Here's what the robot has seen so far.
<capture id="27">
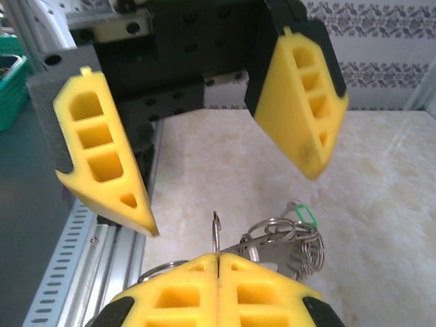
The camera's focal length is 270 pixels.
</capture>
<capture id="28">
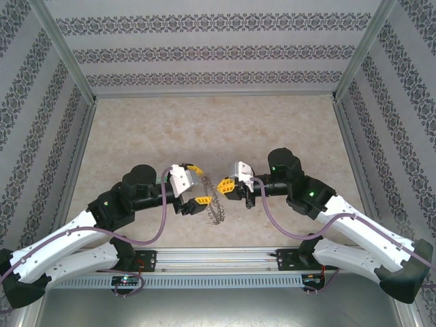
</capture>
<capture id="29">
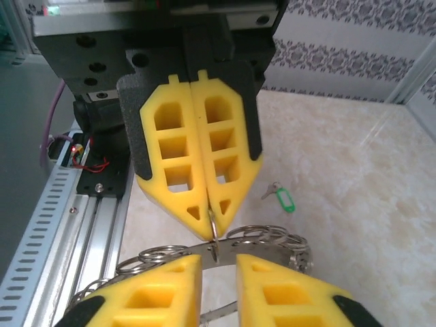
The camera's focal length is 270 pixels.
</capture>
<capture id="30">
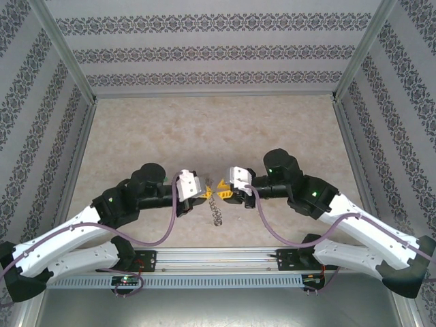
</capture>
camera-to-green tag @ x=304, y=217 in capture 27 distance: 0.45m
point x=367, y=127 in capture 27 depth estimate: 0.66m
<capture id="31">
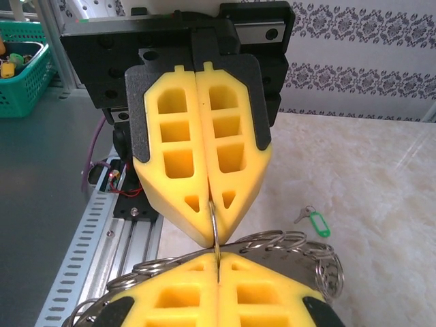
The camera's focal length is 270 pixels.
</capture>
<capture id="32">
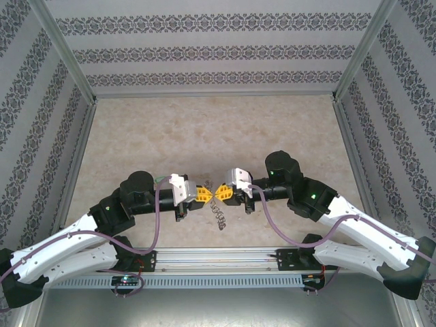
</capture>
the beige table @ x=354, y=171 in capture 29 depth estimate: 0.55m
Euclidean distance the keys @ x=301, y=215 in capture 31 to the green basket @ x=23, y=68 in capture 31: 0.63m
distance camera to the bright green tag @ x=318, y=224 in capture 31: 0.45m
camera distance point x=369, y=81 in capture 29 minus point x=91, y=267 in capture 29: 0.42m
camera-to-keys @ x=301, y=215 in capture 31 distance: 0.46m
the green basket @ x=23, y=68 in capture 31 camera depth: 0.55m
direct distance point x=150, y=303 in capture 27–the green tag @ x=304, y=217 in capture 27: 0.43m
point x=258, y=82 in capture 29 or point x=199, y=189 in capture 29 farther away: point x=258, y=82 in capture 29
